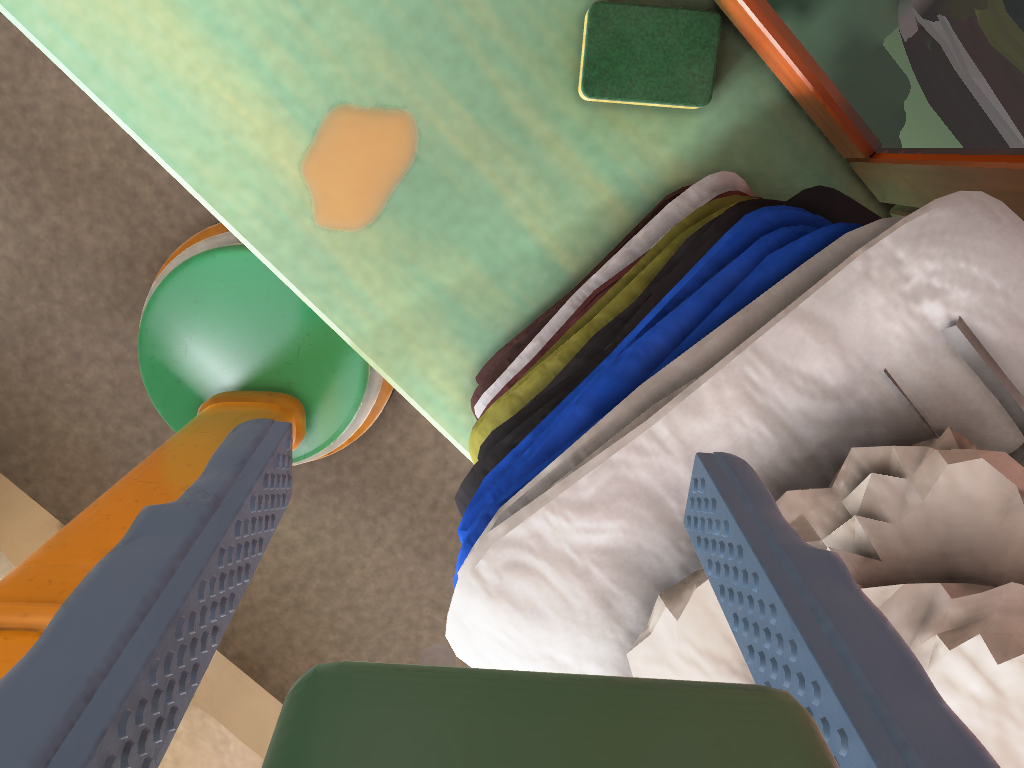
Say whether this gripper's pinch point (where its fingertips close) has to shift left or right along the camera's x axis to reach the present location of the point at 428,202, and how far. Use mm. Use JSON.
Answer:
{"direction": "left", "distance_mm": 62}

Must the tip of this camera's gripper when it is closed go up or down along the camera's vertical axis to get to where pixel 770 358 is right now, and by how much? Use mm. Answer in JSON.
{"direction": "up", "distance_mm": 28}

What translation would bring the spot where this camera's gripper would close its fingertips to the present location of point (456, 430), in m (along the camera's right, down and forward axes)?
(-0.043, 0.021, 0.525)

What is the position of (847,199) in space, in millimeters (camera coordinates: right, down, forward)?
(173, -95, 422)

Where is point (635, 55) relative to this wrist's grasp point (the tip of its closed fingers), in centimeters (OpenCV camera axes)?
(9.1, -25.2, 41.3)

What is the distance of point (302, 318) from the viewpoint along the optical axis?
1222 millimetres

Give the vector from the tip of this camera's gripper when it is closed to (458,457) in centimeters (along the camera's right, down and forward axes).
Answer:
(-9.4, 11.6, 132.9)

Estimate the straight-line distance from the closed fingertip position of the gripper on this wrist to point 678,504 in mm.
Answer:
181

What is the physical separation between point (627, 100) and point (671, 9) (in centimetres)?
6.7

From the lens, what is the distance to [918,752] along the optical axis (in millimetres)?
89

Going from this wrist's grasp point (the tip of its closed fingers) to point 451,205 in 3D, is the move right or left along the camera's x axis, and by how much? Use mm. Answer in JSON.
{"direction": "left", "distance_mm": 44}

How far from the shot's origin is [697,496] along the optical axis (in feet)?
0.535

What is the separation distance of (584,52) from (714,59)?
0.092m

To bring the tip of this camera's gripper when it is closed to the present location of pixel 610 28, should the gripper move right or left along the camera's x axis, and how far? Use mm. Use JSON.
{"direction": "right", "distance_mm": 73}

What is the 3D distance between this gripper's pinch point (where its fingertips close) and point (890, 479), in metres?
0.179

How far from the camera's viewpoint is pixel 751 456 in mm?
325

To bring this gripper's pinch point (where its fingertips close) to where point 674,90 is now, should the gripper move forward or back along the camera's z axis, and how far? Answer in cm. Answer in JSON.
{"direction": "forward", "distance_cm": 41.9}

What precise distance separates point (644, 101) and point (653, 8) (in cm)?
6.2

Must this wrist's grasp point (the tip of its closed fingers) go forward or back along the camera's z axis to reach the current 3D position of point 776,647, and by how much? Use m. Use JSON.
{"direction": "back", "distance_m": 0.051}

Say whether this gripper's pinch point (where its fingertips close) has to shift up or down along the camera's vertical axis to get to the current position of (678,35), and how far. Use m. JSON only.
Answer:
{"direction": "up", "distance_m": 0.264}
